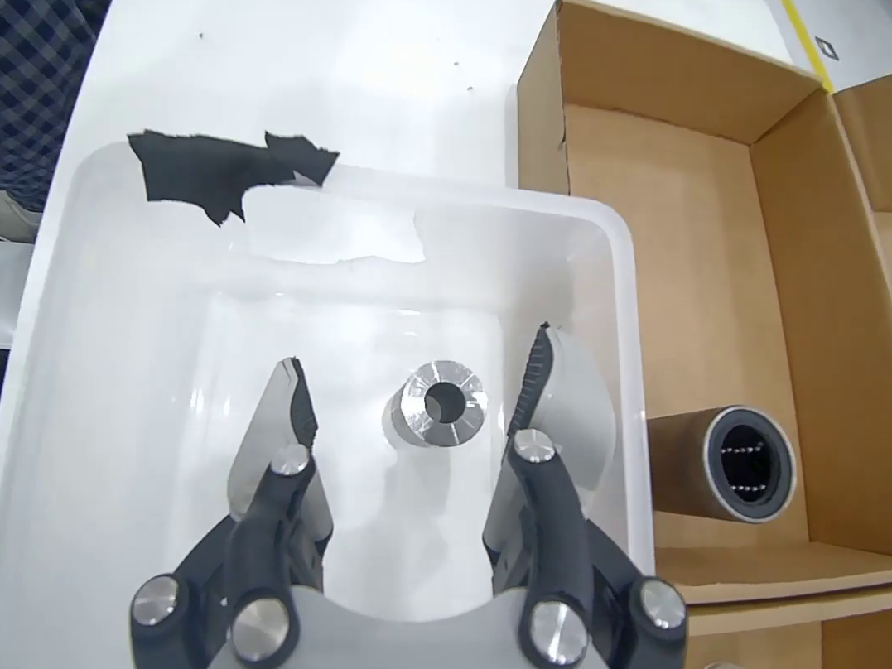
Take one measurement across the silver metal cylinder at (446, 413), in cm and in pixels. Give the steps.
True size ≈ 3.7 cm
Edges: (407, 379), (472, 436)
Size in the image = √((472 - 407)² + (436 - 379)²) = 86 px
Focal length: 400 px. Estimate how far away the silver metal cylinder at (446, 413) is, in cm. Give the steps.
Distance = focal length · true size / size in the image = 400 · 3.7 / 86 = 17.2 cm
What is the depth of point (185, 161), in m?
0.13
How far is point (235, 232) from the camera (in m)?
0.17
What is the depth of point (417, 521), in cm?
20.8
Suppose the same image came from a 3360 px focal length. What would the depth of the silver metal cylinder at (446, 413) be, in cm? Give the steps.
Distance = focal length · true size / size in the image = 3360 · 3.7 / 86 = 144.6 cm
